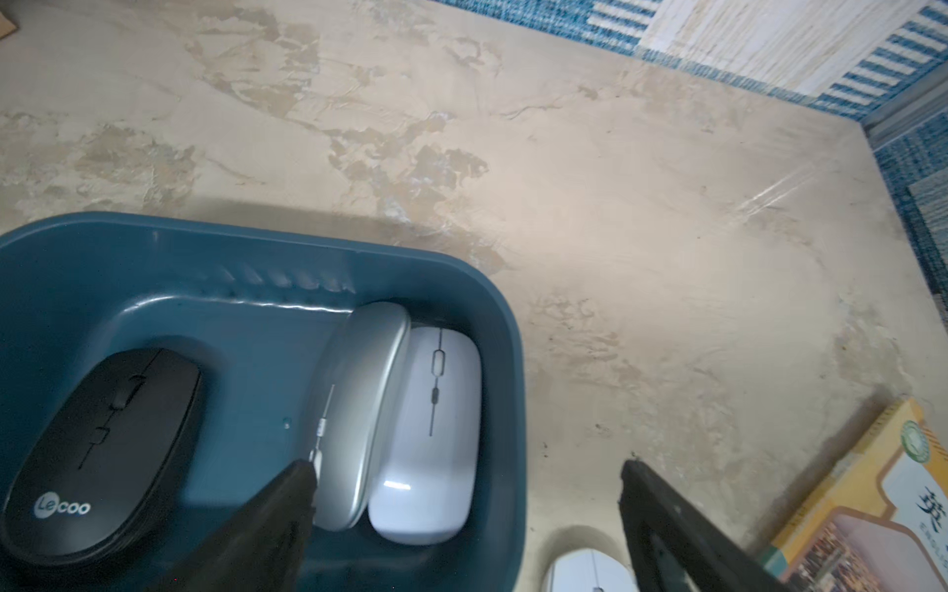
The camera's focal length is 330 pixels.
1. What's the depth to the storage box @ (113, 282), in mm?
184 millimetres.
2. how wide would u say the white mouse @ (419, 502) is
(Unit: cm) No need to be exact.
5 centimetres.
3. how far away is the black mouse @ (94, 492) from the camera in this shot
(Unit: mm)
148 millimetres.
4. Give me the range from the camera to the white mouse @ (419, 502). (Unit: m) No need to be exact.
0.17 metres.
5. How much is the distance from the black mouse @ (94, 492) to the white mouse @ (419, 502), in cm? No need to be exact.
14 centimetres.
